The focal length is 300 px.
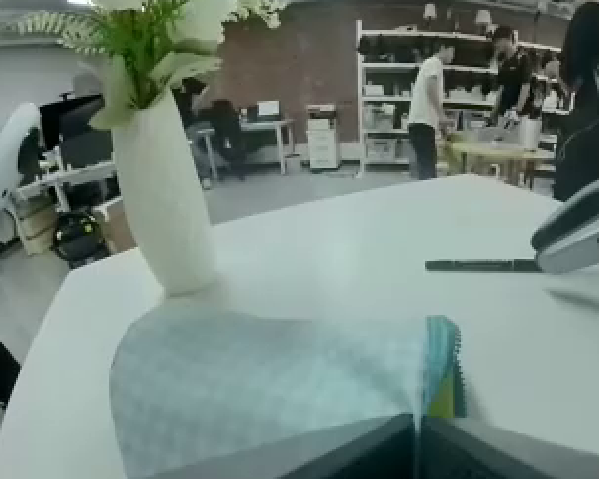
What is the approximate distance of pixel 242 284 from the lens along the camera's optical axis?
12.56 inches

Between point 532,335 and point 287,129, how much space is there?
4923mm

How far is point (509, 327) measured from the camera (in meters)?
0.19

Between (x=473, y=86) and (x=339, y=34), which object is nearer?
(x=473, y=86)

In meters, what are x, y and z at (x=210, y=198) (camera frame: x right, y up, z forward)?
(-1.092, 0.494, 3.858)

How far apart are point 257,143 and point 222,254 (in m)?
4.72

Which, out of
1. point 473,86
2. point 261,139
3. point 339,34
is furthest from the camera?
point 261,139

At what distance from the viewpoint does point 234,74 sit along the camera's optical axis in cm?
470.2

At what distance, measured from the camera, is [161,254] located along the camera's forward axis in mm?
294

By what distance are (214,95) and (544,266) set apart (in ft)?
18.03

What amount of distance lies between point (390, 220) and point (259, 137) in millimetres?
4694

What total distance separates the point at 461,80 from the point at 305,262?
13.938 feet

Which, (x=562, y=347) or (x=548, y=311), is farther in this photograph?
(x=548, y=311)

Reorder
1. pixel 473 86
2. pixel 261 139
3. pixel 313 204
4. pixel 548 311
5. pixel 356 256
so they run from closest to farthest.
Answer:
1. pixel 548 311
2. pixel 356 256
3. pixel 313 204
4. pixel 473 86
5. pixel 261 139

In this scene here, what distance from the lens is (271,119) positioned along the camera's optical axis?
4.63 metres

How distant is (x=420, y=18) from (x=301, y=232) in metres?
4.62

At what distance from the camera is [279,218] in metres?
0.48

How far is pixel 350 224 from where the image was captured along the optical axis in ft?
1.38

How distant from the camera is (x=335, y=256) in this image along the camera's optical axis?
0.34 metres

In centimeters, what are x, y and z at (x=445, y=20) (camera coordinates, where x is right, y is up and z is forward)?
(167.6, 301.1, 324.4)

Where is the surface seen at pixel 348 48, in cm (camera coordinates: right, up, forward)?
(53.8, 277.0, 402.6)

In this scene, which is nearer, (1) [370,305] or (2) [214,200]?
(1) [370,305]

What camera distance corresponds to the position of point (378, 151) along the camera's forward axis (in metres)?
4.05
